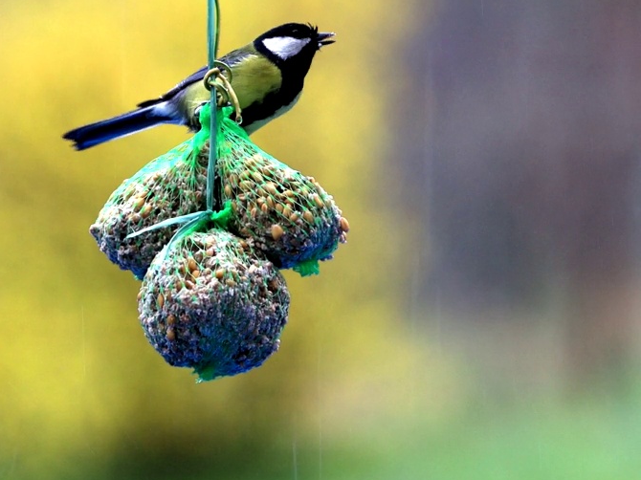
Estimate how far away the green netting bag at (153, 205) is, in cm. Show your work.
Edges: (206, 142), (105, 256)
Physical size ~ 6.4 cm
Size in pixels = sqrt((206 - 105)**2 + (256 - 142)**2) = 152 px
Focal length ~ 16590 px
Distance from the camera = focal length * physical size / size in pixels = 16590 * 6.4 / 152 = 698.5 cm
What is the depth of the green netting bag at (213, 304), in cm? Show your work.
Edges: (211, 228), (211, 380)
Physical size ~ 6.3 cm
Size in pixels = 380 - 228 = 152 px
Distance from the camera = focal length * physical size / size in pixels = 16590 * 6.3 / 152 = 687.6 cm
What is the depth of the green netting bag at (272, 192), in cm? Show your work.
Edges: (218, 134), (345, 242)
Physical size ~ 6.9 cm
Size in pixels = sqrt((345 - 218)**2 + (242 - 134)**2) = 167 px
Distance from the camera = focal length * physical size / size in pixels = 16590 * 6.9 / 167 = 685.5 cm
